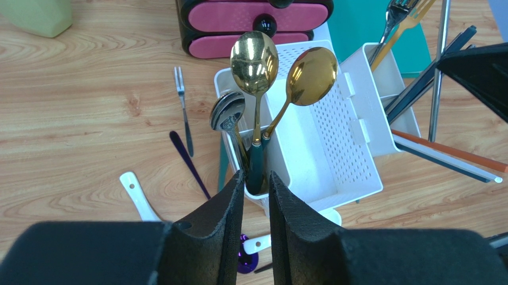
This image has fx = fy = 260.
(1) Lateral shift needed to align the end effector with the silver fork at column 179, row 77 (cm)? Return JSON. Count right as positive.
Solution: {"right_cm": -11.6}
(2) What is the distance between the camera and the silver fork at column 179, row 77 (cm)? Return JSON.
Solution: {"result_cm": 37.4}
